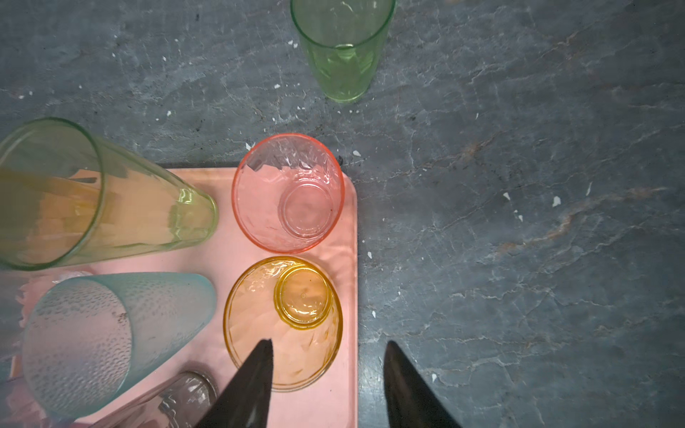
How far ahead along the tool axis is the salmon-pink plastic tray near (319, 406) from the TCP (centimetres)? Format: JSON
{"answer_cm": 7.2}
